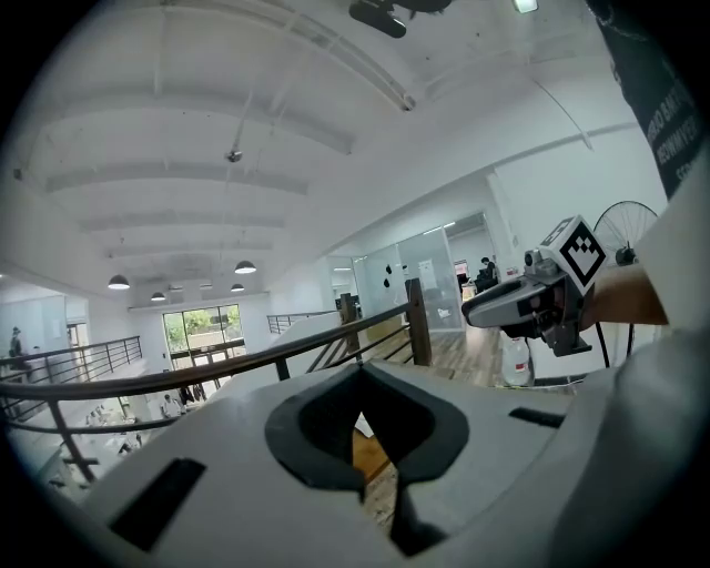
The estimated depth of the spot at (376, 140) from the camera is 2.12 metres.
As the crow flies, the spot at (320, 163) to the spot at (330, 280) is 2.68 metres.
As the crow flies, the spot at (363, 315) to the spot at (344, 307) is 1.93 metres.
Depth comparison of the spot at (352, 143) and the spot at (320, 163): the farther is the spot at (320, 163).
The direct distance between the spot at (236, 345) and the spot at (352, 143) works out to 7.74 metres.
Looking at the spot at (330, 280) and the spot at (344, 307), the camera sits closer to the spot at (344, 307).
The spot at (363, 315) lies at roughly 4.90 metres from the camera.
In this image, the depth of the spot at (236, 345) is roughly 5.78 metres.
